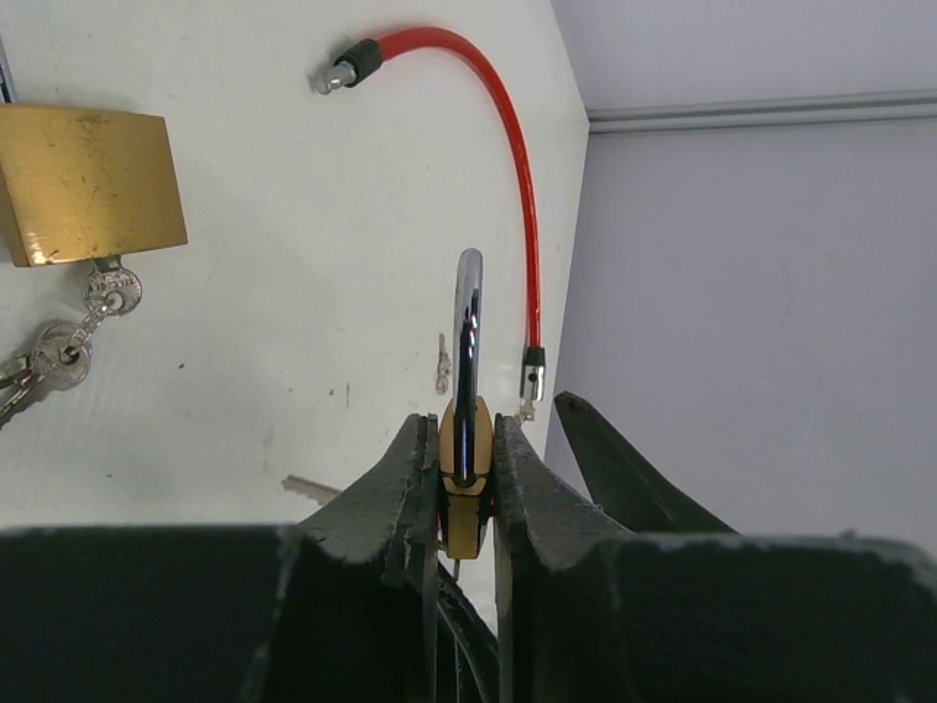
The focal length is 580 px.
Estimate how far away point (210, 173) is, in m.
0.235
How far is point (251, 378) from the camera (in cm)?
26.8
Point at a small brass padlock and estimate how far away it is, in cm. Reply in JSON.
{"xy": [90, 189], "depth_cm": 17.6}
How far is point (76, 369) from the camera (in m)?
0.190
